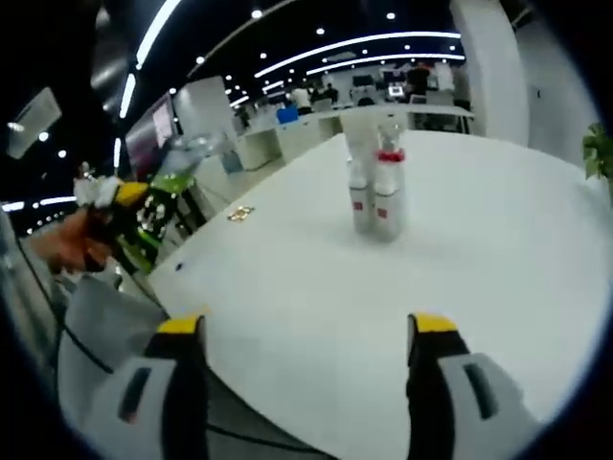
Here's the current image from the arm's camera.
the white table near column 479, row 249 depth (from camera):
21.7 cm
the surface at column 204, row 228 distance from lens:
50.9 cm
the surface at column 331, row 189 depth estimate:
48.8 cm
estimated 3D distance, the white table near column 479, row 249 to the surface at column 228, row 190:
224.2 cm
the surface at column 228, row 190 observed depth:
209.5 cm
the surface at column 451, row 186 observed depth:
36.7 cm
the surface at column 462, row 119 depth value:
187.7 cm
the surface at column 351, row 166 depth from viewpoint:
27.9 cm
